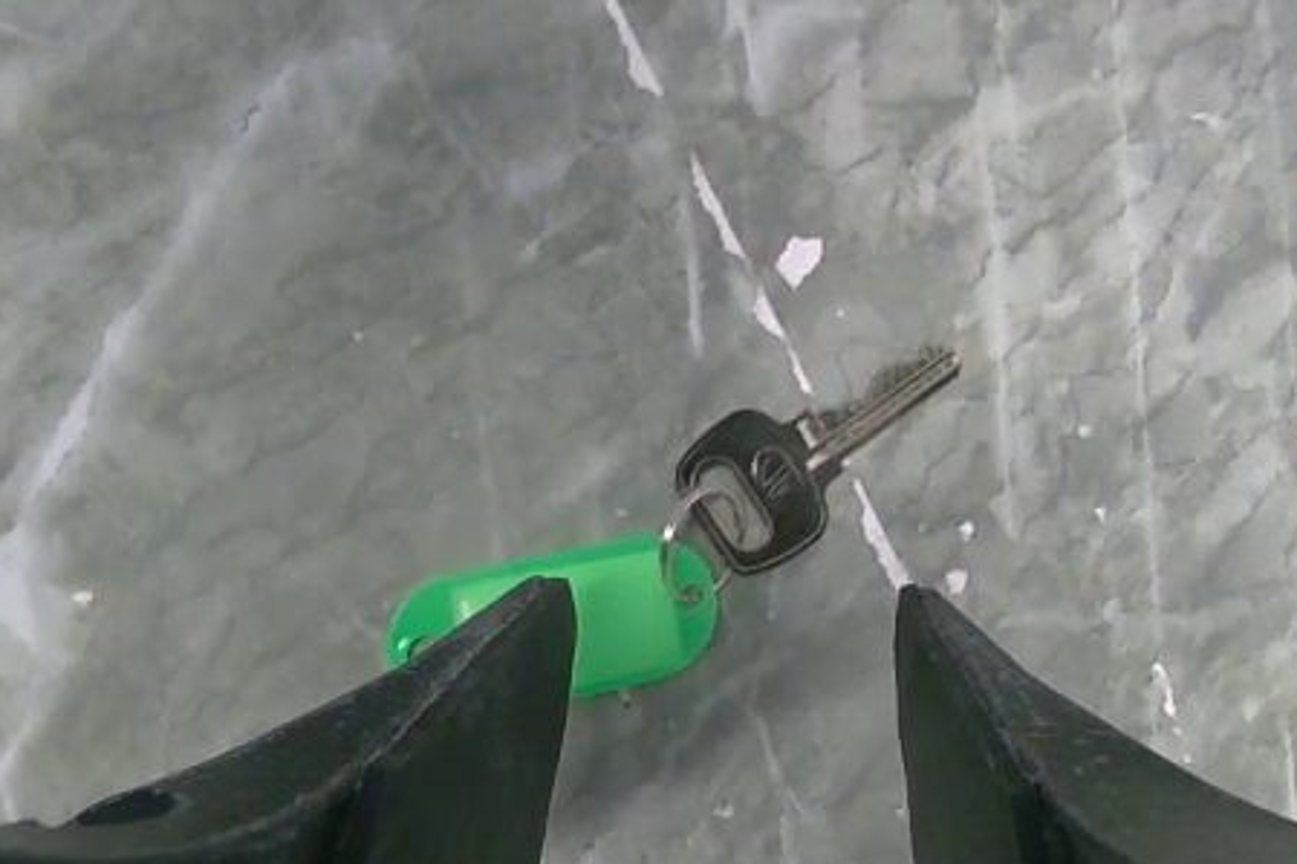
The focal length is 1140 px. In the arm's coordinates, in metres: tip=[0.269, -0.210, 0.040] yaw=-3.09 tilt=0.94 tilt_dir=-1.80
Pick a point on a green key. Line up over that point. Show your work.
Green key: pixel (636, 634)
Where the gripper would land: (724, 594)
Gap right in the picture ≈ -0.014 m
Gap up in the picture ≈ -0.005 m
Picture right, in the arm's axes = (cos(yaw), sin(yaw)) = (cos(-3.09), sin(-3.09)) = (-0.999, -0.052)
Picture up, in the arm's axes = (-sin(yaw), cos(yaw)) = (0.052, -0.999)
Move = gap right × picture right + gap up × picture up = -0.014 × (-0.999, -0.052) + (-0.005) × (0.052, -0.999) = (0.014, 0.006) m
Goal = tip + move = (0.269, -0.210) + (0.014, 0.006) = (0.283, -0.204) m
Distance to move = √(0.014² + 0.006²) = 0.015 m
Already lined up (within 0.02 m)? 0.015 < 0.02, so yes
